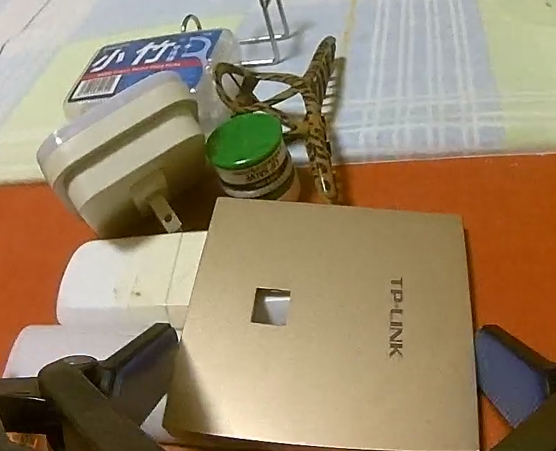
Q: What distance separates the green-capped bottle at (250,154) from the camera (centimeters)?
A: 19.1 cm
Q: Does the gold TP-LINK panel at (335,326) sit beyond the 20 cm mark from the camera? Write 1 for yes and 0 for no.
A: 0
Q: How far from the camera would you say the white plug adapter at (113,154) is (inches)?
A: 7.2 in
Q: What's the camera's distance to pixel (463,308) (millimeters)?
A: 140 mm
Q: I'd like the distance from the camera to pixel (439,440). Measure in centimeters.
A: 11.8 cm
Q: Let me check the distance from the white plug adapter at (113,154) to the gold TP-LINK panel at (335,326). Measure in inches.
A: 3.9 in
